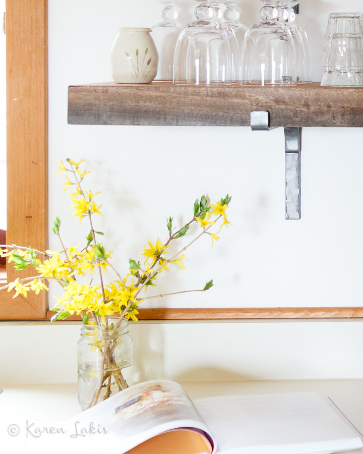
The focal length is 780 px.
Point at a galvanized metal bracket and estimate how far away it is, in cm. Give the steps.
Position in the image: (289, 162)
Opposite edges: (268, 112), (299, 218)
Span in the image = √((299 - 268)² + (218 - 112)²) = 110 px
Physical span ≈ 20.0 cm
Distance = focal length × physical span / span in the image = 780 × 20.0 / 110 = 141.8 cm
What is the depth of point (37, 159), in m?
1.407
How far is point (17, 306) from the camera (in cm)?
143.0
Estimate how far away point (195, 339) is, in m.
1.427
